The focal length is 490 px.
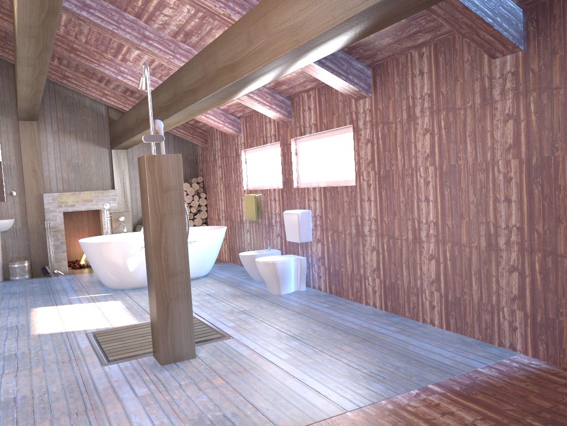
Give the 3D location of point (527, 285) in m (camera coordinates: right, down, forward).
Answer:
(1.58, 0.47, 3.18)

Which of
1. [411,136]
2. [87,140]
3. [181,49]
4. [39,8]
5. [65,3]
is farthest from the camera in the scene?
[87,140]

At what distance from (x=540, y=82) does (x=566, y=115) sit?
0.27m

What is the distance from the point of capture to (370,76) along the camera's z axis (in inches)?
174

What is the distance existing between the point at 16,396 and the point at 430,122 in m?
3.45

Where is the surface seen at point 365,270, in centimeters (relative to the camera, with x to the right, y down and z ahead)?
(79, 55, 472)

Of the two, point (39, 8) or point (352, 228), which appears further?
point (352, 228)

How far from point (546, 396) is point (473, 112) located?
188 cm

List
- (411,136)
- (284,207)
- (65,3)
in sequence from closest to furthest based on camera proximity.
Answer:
(411,136)
(65,3)
(284,207)

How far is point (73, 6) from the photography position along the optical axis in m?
4.69

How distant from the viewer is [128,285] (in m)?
6.18

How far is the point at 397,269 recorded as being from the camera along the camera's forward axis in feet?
14.1

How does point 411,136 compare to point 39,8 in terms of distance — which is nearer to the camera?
point 39,8

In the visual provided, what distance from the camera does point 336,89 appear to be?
4.50 meters

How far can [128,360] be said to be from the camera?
3601 mm

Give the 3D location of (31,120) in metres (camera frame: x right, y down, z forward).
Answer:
(-3.97, -1.45, 7.75)

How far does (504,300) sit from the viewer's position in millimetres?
3354

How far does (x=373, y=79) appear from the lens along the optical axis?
4.39 metres

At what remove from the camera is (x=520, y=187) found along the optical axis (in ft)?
10.4

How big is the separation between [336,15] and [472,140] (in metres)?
1.58

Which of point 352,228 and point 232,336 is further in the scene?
point 352,228

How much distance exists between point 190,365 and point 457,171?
7.79 ft

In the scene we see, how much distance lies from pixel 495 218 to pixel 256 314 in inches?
92.2
